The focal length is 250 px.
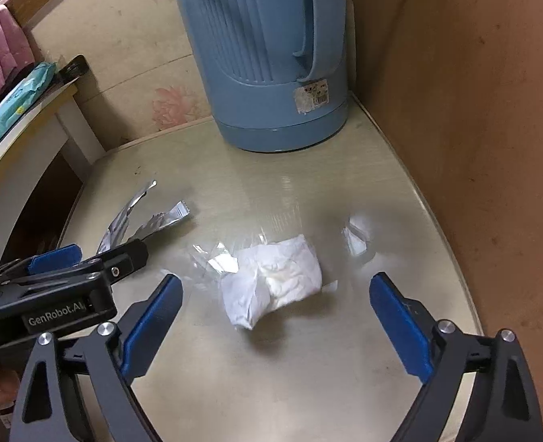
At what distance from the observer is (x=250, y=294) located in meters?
0.142

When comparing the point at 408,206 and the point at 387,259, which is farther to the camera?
the point at 408,206

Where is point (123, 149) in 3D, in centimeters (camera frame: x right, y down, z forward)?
(-22.6, -10.6, 31.8)

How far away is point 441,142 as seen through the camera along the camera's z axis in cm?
13.8

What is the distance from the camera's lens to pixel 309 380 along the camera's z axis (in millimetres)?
122

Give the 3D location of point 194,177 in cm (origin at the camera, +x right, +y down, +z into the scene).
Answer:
(-7.9, -4.4, 24.3)

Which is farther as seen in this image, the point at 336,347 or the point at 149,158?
the point at 149,158

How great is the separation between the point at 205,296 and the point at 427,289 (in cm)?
15.3

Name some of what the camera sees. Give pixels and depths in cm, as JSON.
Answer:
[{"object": "wrapper", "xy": [161, 221], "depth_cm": 20.0}, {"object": "brown panel", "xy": [476, 133], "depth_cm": 9.9}, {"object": "tissue", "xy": [275, 280], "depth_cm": 14.5}, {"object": "small white scrap", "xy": [356, 239], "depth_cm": 17.0}]

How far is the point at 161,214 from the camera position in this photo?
204 mm

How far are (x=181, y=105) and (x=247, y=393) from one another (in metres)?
0.375

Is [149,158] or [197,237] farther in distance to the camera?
[149,158]

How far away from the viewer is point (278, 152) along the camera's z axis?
0.240 meters

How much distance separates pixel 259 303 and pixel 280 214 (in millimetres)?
80

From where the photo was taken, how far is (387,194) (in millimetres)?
187

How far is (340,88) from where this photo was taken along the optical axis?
7.95 inches

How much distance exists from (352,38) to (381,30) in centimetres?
7.7

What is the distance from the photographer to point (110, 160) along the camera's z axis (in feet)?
1.017
